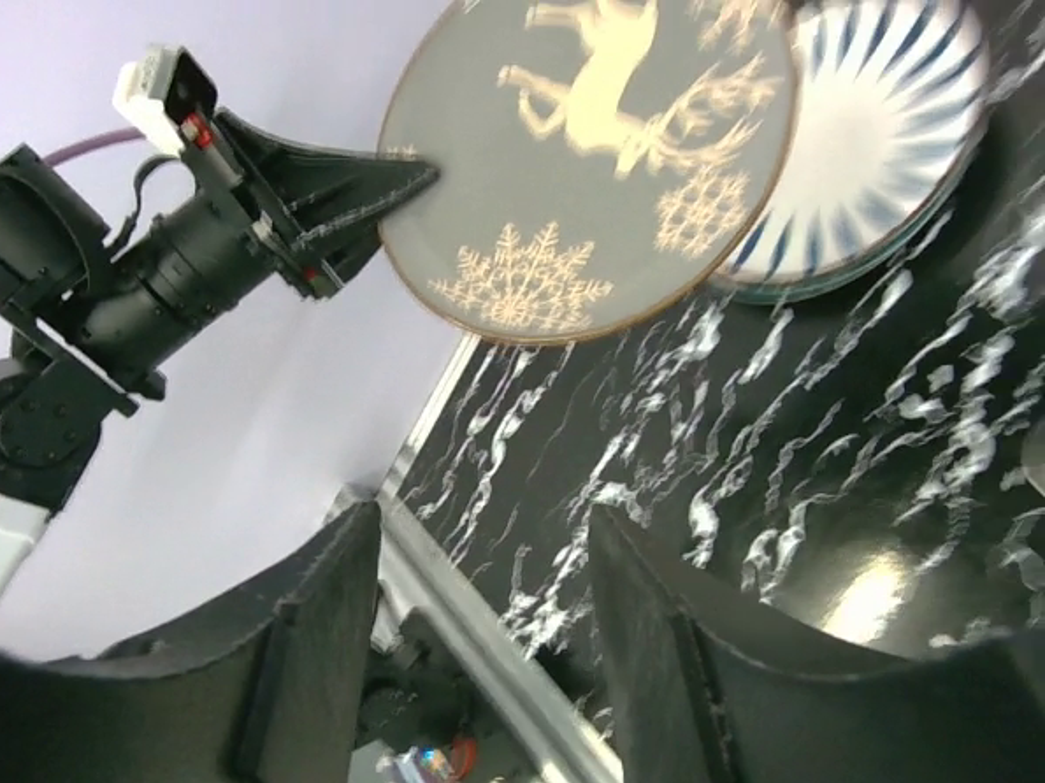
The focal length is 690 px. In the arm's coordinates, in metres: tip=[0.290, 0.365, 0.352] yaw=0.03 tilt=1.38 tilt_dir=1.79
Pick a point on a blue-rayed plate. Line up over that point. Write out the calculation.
Blue-rayed plate: pixel (891, 127)
Spot straight below the gripper: (931, 650)
Offset right in the image ≈ 0.065 m (as if seen from straight overhead; perspective puts the point's pixel left of the landing spot)
Offset up in the image ≈ 0.310 m
Image right, in the arm's axes = (cos(yaw), sin(yaw)) = (cos(0.03), sin(0.03)) = (1.000, 0.030)
Image up, in the arm's axes = (-sin(yaw), cos(yaw)) = (-0.030, 1.000)
Move = offset right * image right + offset up * image up = 0.065 * (1.000, 0.030) + 0.310 * (-0.030, 1.000) = (0.056, 0.312) m
New position = tip + move = (0.290, 0.365) + (0.056, 0.312) = (0.346, 0.677) m
Length of the move = sqrt(0.056^2 + 0.312^2) = 0.317 m
Lined up to begin with (within 0.02 m)? 0.317 >= 0.02, so no
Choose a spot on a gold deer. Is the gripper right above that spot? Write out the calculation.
Gold deer: pixel (613, 27)
Spot straight below the gripper: (931, 650)
Offset right in the image ≈ -0.003 m
Offset up in the image ≈ 0.259 m
Image right, in the arm's axes = (cos(yaw), sin(yaw)) = (cos(0.03), sin(0.03)) = (1.000, 0.030)
Image up, in the arm's axes = (-sin(yaw), cos(yaw)) = (-0.030, 1.000)
Move = offset right * image right + offset up * image up = -0.003 * (1.000, 0.030) + 0.259 * (-0.030, 1.000) = (-0.011, 0.259) m
New position = tip + move = (0.290, 0.365) + (-0.011, 0.259) = (0.279, 0.624) m
Length of the move = sqrt((-0.011)^2 + 0.259^2) = 0.259 m
Lined up (within 0.02 m)? 0.259 >= 0.02, so no
